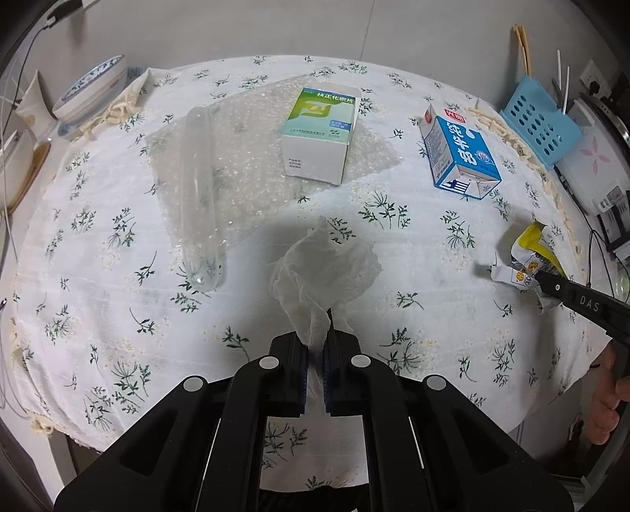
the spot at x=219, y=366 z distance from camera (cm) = 15
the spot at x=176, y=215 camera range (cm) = 18
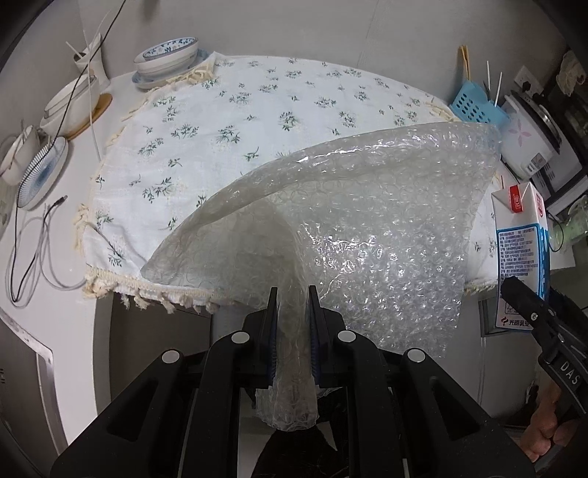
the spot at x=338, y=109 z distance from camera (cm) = 36
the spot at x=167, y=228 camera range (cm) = 24
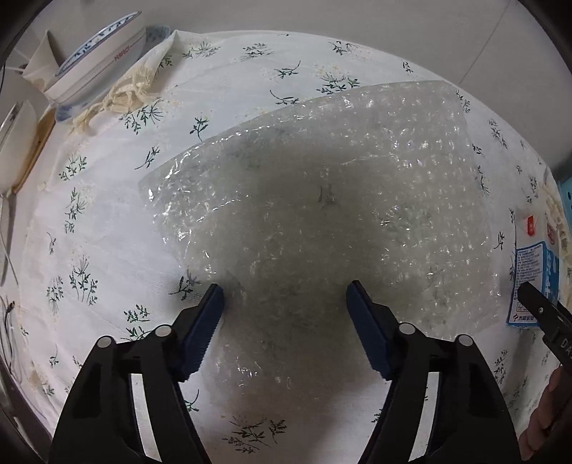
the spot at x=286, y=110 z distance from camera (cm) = 15
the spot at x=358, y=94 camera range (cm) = 16
